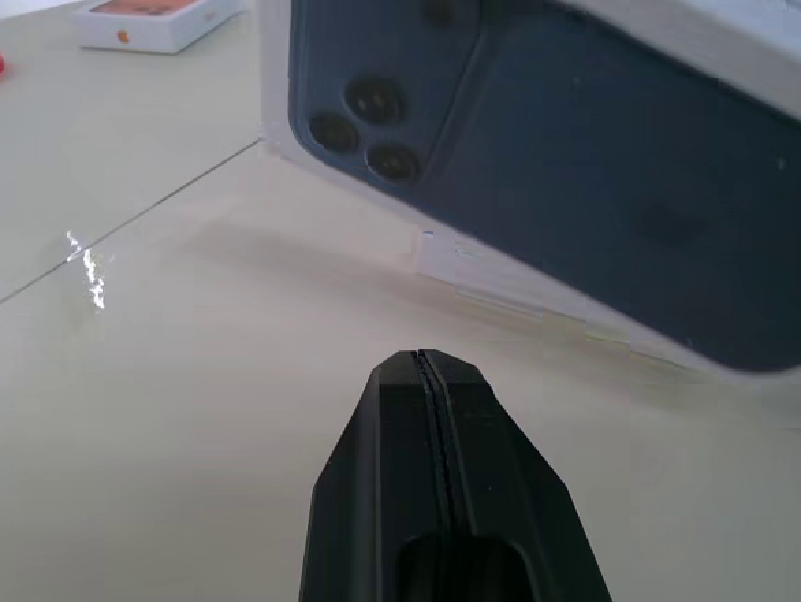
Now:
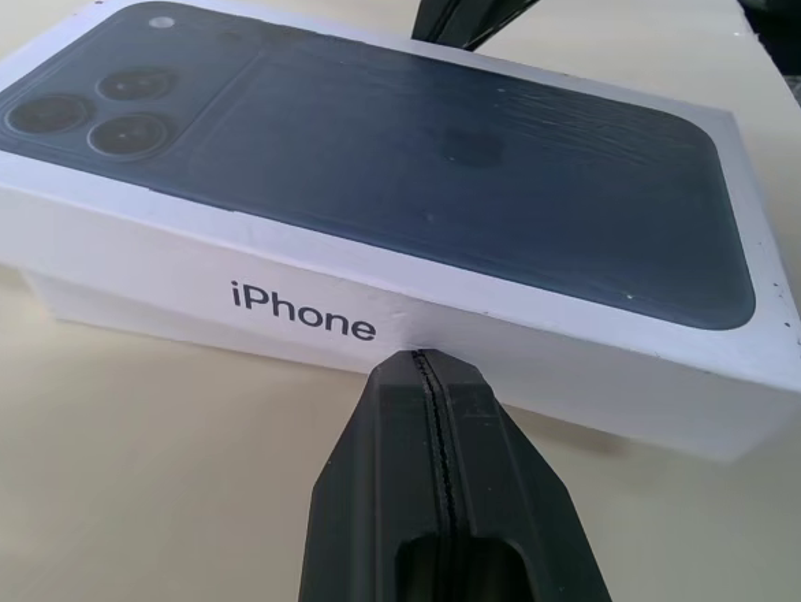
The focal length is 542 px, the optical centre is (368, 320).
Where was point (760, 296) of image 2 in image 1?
out of view
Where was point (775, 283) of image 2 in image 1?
out of view
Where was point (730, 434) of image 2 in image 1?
out of view
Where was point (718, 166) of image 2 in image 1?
out of view
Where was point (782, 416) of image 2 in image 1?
out of view
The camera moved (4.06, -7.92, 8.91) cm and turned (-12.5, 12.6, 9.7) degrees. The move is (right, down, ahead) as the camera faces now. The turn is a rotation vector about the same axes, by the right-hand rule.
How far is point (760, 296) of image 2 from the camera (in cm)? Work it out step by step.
In image 1: out of view, so can't triangulate
Depth: about 9.8 cm
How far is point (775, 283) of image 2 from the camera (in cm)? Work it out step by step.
In image 1: out of view, so can't triangulate
Depth: about 10.0 cm
